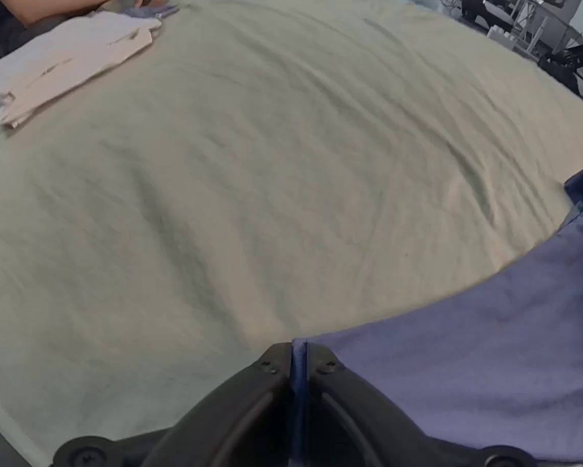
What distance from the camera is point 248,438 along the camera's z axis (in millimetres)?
65

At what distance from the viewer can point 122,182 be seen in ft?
0.693

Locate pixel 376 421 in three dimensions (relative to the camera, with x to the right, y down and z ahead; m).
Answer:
(0.021, 0.048, 0.062)

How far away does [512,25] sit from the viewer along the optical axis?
2.158 metres

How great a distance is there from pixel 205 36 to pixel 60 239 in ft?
1.137

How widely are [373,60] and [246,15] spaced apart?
24.2 cm

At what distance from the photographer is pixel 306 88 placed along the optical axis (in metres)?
0.297

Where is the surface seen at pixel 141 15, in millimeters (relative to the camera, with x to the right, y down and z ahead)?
(-290, -407, 399)

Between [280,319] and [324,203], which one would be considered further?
[324,203]

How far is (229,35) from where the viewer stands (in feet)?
1.176

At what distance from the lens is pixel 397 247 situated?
0.208 metres

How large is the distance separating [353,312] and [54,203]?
0.255 m

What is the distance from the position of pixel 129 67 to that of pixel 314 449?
16.63 inches

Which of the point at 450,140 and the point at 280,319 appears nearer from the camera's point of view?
the point at 280,319

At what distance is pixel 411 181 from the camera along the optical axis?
24.2 cm

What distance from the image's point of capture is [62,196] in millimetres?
199

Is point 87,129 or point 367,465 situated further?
point 87,129
